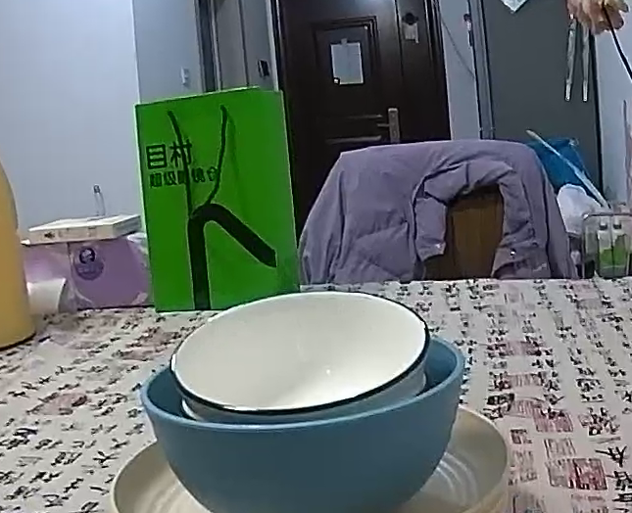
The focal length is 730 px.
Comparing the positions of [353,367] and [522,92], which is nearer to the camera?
[353,367]

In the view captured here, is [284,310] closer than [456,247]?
Yes

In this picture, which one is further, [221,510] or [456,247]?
[456,247]

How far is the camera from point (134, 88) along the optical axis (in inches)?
124.19

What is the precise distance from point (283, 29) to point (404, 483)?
17.221ft

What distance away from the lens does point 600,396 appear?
1.728 ft

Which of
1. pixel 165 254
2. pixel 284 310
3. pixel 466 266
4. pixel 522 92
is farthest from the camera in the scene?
pixel 522 92

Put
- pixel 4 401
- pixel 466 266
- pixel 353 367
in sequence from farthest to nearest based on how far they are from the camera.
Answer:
pixel 466 266 > pixel 4 401 > pixel 353 367

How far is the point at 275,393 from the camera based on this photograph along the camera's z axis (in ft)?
1.055

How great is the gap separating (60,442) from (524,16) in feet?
10.534

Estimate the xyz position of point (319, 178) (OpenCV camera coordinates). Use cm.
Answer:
(3.1, -57.3, 534.7)

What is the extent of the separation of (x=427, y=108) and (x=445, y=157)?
12.129ft

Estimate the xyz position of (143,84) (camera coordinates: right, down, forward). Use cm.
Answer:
(-77.5, -80.0, 322.0)

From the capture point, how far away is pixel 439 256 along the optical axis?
5.033 ft

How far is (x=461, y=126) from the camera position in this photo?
5.096 meters

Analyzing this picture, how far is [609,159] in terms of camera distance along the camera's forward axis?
3015 mm

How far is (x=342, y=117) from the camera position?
525.3 centimetres

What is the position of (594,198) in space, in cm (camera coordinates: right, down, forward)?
(96.4, -22.1, 240.8)

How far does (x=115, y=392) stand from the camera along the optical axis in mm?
627

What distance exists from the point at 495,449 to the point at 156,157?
0.680m

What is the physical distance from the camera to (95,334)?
2.776ft

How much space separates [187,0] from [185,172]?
10.469 ft

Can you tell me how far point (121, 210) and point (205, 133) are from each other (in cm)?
247.1
